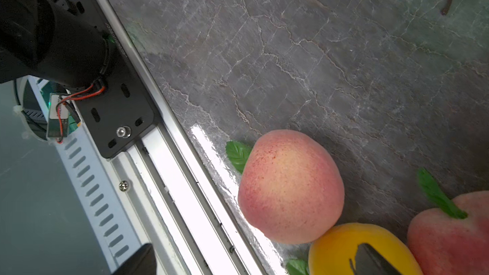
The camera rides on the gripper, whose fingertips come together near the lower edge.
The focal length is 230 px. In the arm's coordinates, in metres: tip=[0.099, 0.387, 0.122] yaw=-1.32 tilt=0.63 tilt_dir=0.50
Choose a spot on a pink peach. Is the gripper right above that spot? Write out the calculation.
Pink peach: at (291, 186)
Where the gripper would land: (267, 227)
Error right in the picture ≈ 0.015 m
Error up in the picture ≈ 0.024 m
Picture right, in the arm's axes = (cos(yaw), sin(yaw)) = (cos(-1.32), sin(-1.32)) = (0.248, -0.969)
Picture up, in the arm's axes = (-sin(yaw), cos(yaw)) = (0.969, 0.248)
Move = error right × picture right + error up × picture up = 0.015 × (0.248, -0.969) + 0.024 × (0.969, 0.248) = (0.027, -0.009) m
New position = tip + move = (0.099, 0.387) + (0.027, -0.009) = (0.126, 0.378) m
Distance to move = √(0.027² + (-0.009)²) = 0.028 m
Lined up (within 0.02 m)? 0.028 ≥ 0.02, so no
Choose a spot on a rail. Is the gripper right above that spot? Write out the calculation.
Rail: at (184, 211)
Where the gripper would land: (267, 227)
Error right in the picture ≈ -0.089 m
Error up in the picture ≈ -0.006 m (measured parallel to the ground, though from here the point appears above the landing spot)
Picture right, in the arm's axes = (cos(yaw), sin(yaw)) = (cos(-1.32), sin(-1.32)) = (0.248, -0.969)
Picture up, in the arm's axes = (-sin(yaw), cos(yaw)) = (0.969, 0.248)
Move = error right × picture right + error up × picture up = -0.089 × (0.248, -0.969) + (-0.006) × (0.969, 0.248) = (-0.028, 0.085) m
New position = tip + move = (0.099, 0.387) + (-0.028, 0.085) = (0.071, 0.472) m
Distance to move = √((-0.028)² + 0.085²) = 0.089 m
Lined up (within 0.02 m)? 0.089 ≥ 0.02, so no
